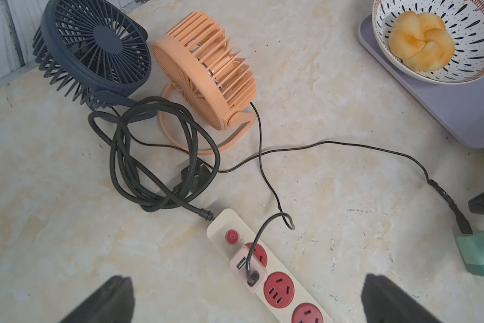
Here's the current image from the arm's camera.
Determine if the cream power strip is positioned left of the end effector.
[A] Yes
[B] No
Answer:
[B] No
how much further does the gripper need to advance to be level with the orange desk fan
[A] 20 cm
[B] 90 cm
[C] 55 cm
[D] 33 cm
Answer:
[A] 20 cm
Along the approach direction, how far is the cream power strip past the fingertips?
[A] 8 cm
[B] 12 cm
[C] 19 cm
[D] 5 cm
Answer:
[B] 12 cm
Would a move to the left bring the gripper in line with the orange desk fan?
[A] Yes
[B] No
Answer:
[A] Yes
